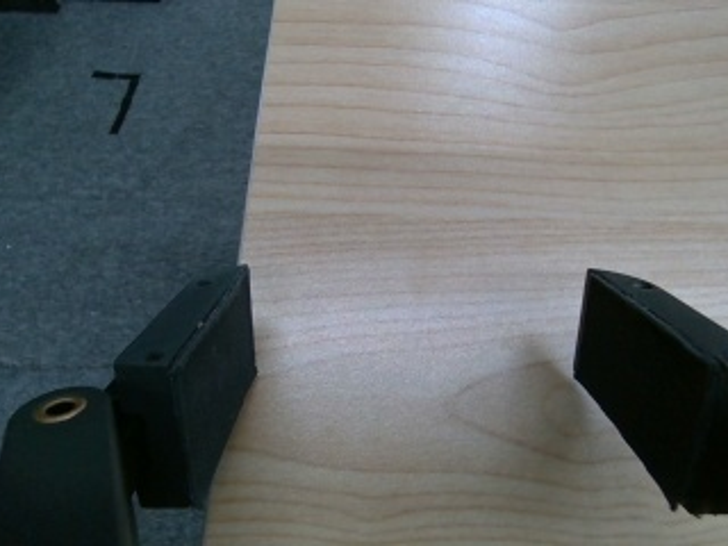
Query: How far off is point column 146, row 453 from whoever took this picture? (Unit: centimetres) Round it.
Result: approximately 7cm
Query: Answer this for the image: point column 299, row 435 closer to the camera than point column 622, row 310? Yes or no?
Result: no
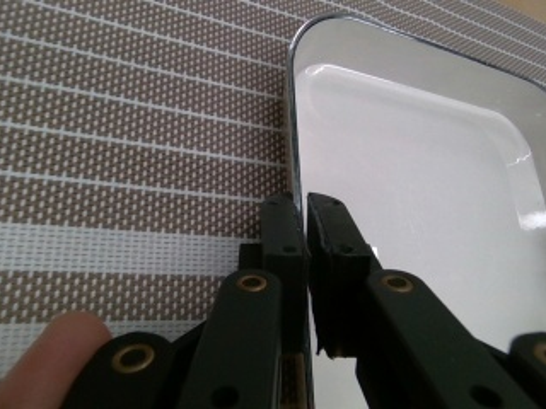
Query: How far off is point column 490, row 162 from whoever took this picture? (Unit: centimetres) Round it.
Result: approximately 17cm
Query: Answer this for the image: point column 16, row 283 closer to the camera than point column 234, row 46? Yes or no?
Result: yes
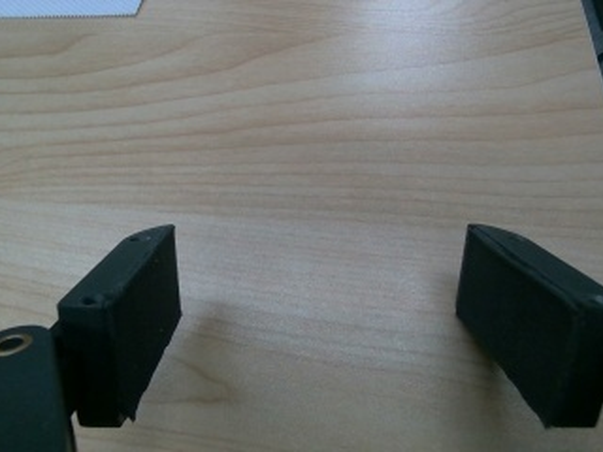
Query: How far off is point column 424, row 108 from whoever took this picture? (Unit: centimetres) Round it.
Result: approximately 14cm
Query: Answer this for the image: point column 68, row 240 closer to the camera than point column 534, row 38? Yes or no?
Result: yes
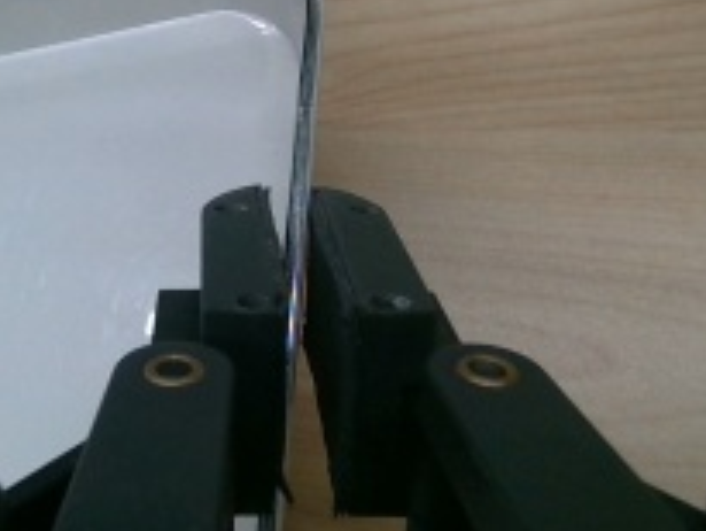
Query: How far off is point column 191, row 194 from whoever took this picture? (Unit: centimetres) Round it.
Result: approximately 14cm
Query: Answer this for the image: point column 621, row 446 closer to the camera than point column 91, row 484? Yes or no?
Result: no
